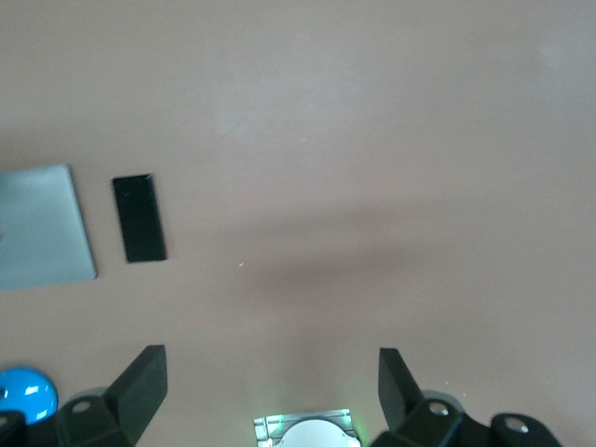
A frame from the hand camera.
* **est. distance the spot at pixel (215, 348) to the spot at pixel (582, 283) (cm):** 70.4
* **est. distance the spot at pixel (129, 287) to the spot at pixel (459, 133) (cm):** 65.5
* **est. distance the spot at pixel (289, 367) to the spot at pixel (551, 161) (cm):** 60.8
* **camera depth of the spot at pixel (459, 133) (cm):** 61.2
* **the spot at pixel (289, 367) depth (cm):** 70.7
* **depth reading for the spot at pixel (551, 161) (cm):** 62.0
